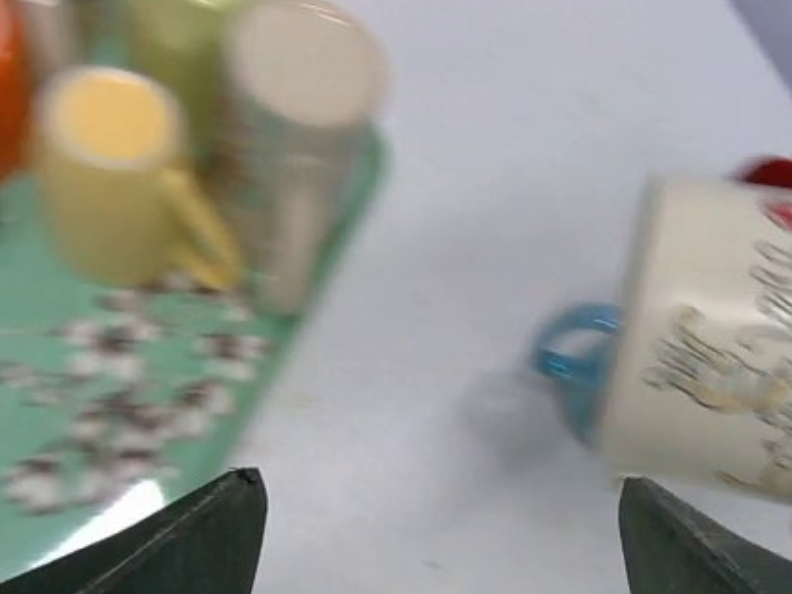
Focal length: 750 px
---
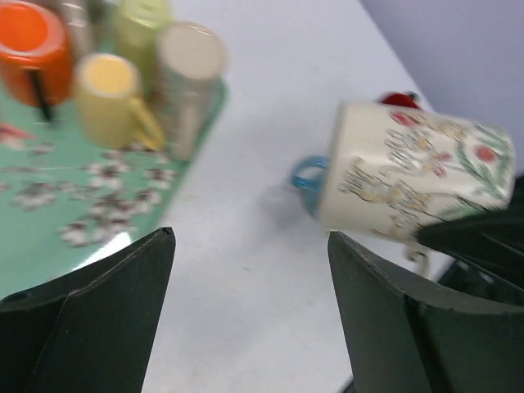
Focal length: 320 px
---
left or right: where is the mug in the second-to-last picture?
Left

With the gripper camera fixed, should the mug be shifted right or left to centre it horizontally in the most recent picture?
Right

